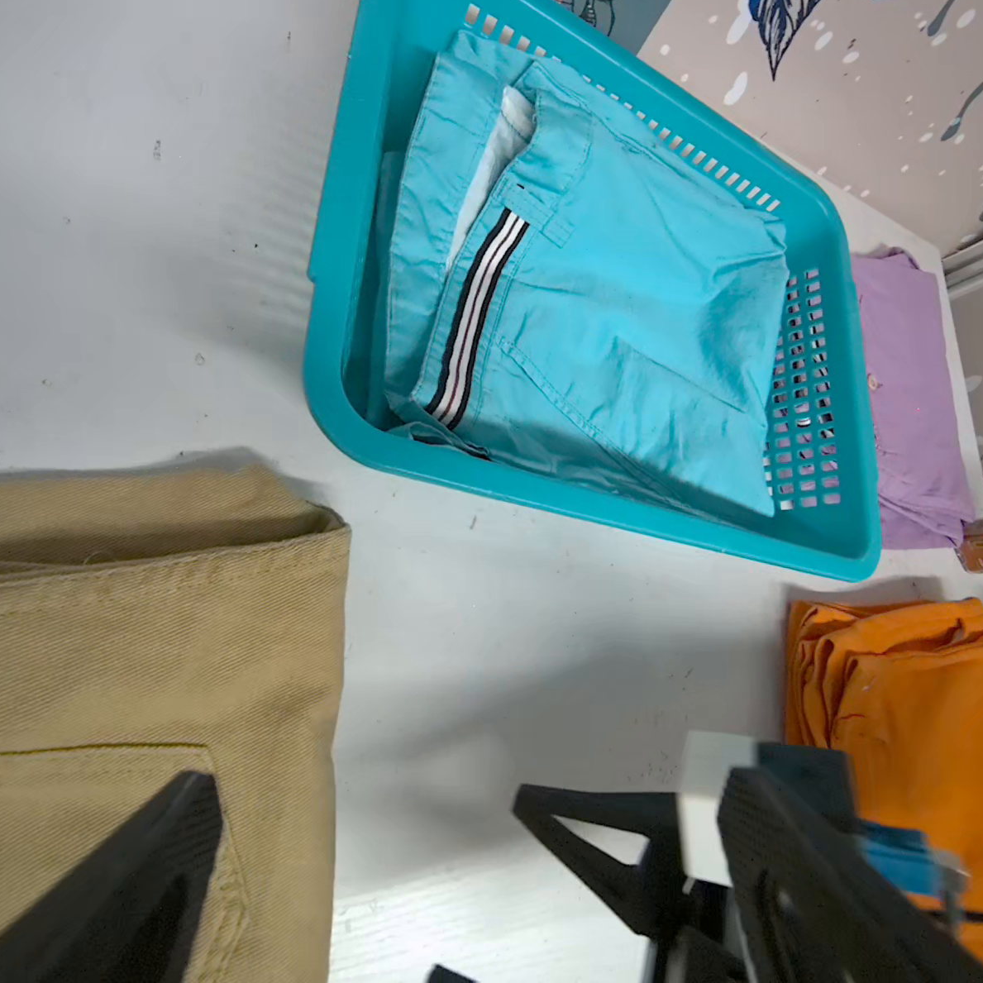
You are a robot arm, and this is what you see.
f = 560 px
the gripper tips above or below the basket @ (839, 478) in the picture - below
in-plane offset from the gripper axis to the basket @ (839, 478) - right 9 inches / down 3 inches
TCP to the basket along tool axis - 10 inches
